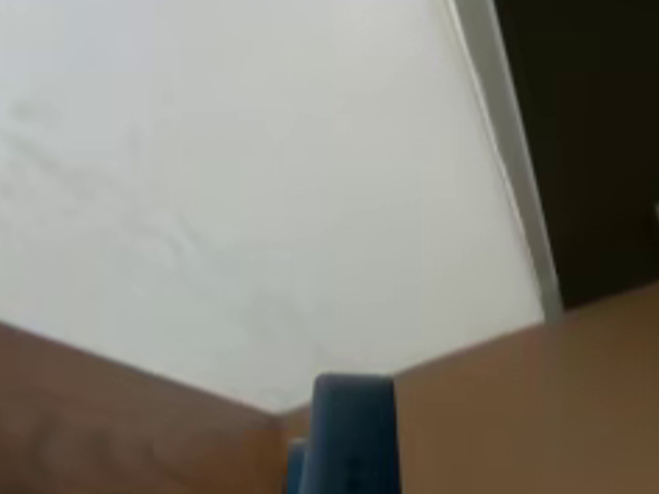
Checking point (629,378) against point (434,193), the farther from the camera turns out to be point (629,378).
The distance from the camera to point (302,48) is 43.7 centimeters.
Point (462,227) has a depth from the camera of 71.4 centimeters.
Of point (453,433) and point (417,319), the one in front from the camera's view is point (417,319).
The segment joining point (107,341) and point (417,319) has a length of 32.2 centimeters.
